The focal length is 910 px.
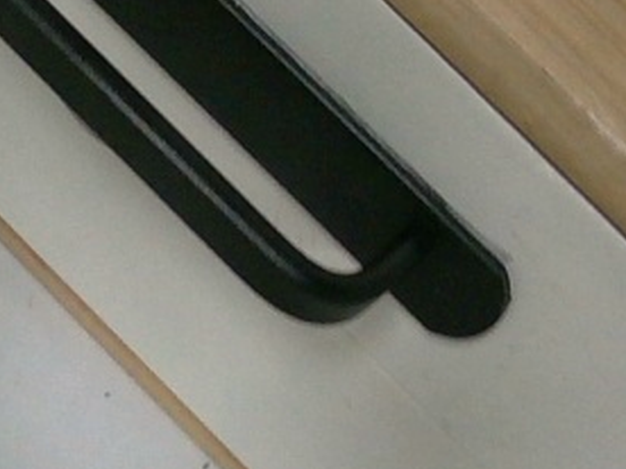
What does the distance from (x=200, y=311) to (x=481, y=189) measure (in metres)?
0.118

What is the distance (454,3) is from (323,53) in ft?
0.104

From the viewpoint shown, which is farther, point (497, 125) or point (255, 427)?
point (255, 427)

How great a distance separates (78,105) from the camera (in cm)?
18.5

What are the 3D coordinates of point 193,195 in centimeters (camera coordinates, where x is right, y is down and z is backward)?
(-2.4, -0.7, -17.9)

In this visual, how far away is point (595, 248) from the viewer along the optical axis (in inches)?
6.80

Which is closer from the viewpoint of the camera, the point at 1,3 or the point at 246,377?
the point at 1,3

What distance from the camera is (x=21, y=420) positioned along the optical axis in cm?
30.5

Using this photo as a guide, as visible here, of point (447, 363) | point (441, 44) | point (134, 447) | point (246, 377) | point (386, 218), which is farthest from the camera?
point (134, 447)

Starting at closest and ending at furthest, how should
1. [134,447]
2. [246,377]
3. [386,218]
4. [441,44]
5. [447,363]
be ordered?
[441,44]
[386,218]
[447,363]
[246,377]
[134,447]

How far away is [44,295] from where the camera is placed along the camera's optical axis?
332 millimetres

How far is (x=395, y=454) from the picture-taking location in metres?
0.250

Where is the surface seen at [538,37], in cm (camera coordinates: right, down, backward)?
(3.8, -3.3, -16.4)

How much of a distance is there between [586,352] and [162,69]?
0.367 ft

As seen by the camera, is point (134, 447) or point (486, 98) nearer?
point (486, 98)

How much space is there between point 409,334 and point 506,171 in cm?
5.6

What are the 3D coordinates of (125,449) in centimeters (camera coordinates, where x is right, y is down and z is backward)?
(-6.8, 7.8, -31.7)

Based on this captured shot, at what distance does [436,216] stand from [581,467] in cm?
7.0

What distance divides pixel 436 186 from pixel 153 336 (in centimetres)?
14.5

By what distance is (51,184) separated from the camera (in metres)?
0.285

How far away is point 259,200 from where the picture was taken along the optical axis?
217mm

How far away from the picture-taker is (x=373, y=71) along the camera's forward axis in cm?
18.1

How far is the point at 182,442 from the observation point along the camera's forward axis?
12.87 inches
